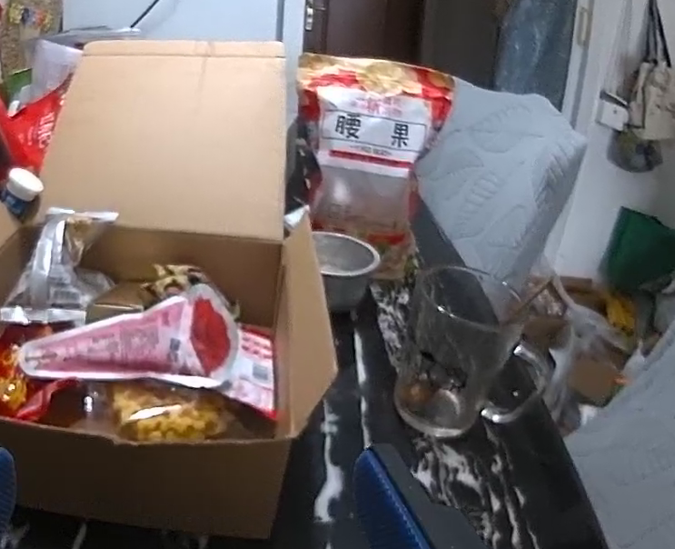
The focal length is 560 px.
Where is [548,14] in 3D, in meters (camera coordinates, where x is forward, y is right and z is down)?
(1.948, 0.892, -0.997)

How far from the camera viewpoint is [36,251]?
380 mm

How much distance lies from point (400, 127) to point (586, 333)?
146.5cm

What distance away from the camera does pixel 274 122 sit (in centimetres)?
53.2

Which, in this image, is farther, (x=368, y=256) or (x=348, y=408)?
(x=368, y=256)

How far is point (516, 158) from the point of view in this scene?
780mm

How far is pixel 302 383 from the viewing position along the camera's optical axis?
11.87 inches

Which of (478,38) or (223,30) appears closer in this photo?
(223,30)

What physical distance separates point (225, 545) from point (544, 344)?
1.65m

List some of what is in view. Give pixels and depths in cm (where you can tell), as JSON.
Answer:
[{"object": "large cashew bag", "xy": [370, 141], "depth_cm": 58.3}, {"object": "metal bowl", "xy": [342, 264]}, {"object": "open cardboard box", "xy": [106, 482], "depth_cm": 27.0}, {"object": "glass mug", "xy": [461, 350]}, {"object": "pink cone-shaped pack", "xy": [152, 345], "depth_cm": 36.5}, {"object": "yellow snack bag", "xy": [165, 427]}]

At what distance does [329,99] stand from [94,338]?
35.9 cm

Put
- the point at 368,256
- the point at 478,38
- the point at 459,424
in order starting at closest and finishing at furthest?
the point at 459,424
the point at 368,256
the point at 478,38

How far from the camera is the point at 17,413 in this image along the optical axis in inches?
12.72

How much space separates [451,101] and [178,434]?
44.7 cm

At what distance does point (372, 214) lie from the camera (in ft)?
1.97

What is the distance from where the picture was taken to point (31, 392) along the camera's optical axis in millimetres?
344

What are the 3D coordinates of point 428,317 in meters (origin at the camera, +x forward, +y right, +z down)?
(0.384, 0.064, 0.029)

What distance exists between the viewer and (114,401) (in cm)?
35.5
